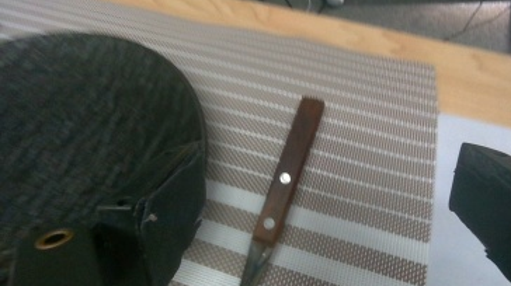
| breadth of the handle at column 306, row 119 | 1.4 cm. |
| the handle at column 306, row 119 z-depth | 19.5 cm. |
